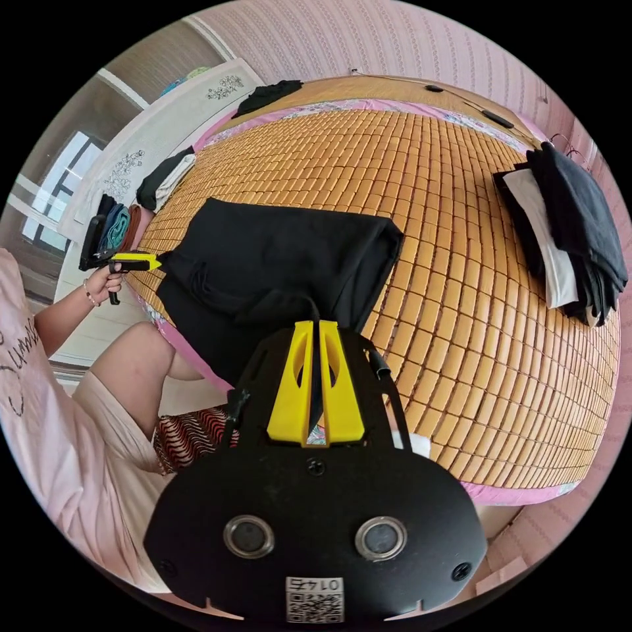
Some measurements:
When you look at this photo, can you tell me which of the two, the spot at (x=215, y=415) or the spot at (x=237, y=220), is positioned farther away from the camera that took it?

The spot at (x=215, y=415)

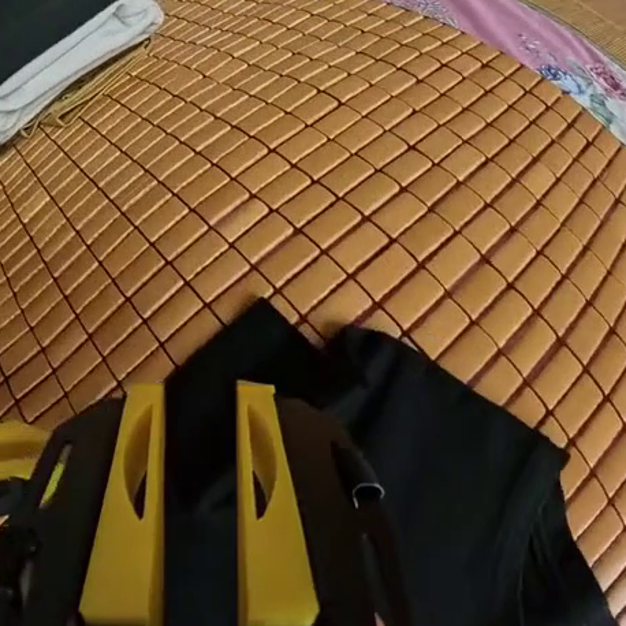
When you look at this photo, can you tell me which of the two, the spot at (x=189, y=263) or the spot at (x=454, y=499), is positioned farther away from the camera that took it?

The spot at (x=189, y=263)

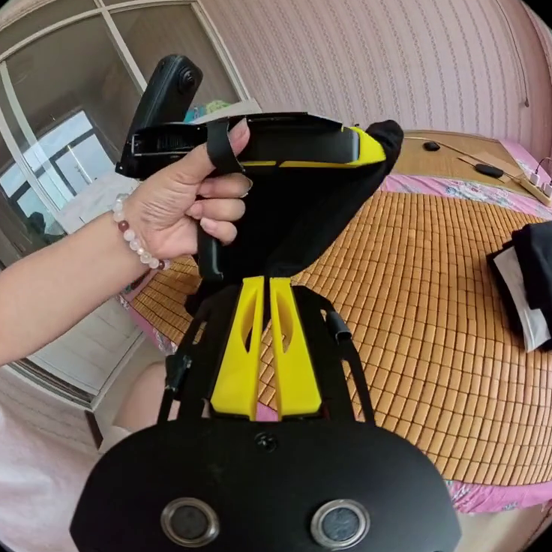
When you look at this photo, can you tell me which of the two, the spot at (x=235, y=397) or the spot at (x=202, y=212), is positioned farther away from the camera that took it?

The spot at (x=202, y=212)

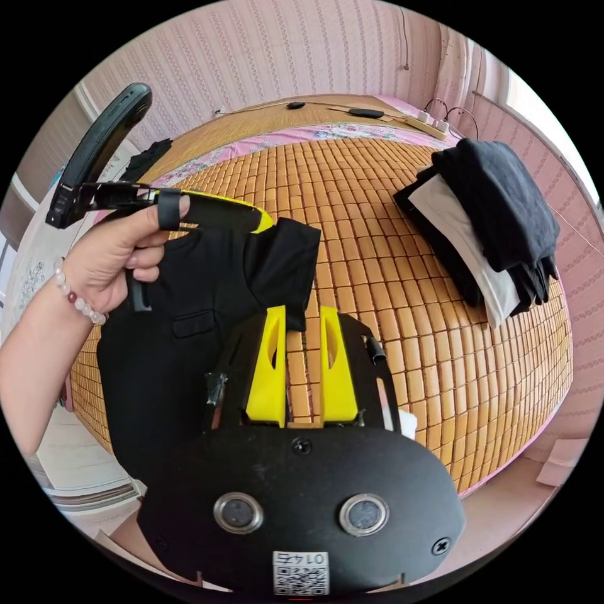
When you look at this photo, can you tell me which of the two, the spot at (x=429, y=326) or the spot at (x=275, y=156), is positioned farther away from the camera that took it?

The spot at (x=275, y=156)

